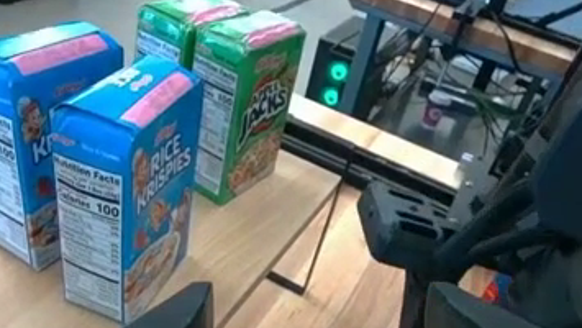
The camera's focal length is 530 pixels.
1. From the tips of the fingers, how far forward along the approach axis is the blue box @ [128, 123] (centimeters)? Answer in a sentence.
The remaining forward travel before the fingers are even with the blue box @ [128, 123] is 13.0 cm.
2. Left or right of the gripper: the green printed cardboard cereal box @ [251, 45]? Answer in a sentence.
Relative to my fingers, the green printed cardboard cereal box @ [251, 45] is on my left.
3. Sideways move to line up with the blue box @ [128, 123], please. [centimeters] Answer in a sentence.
The lateral shift required before the jaws line up with the blue box @ [128, 123] is 7.5 cm left.
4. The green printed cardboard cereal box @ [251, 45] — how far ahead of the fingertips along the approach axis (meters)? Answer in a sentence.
The forward offset of the green printed cardboard cereal box @ [251, 45] from the gripper's fingertips along the gripper's pointing direction is 0.247 m.
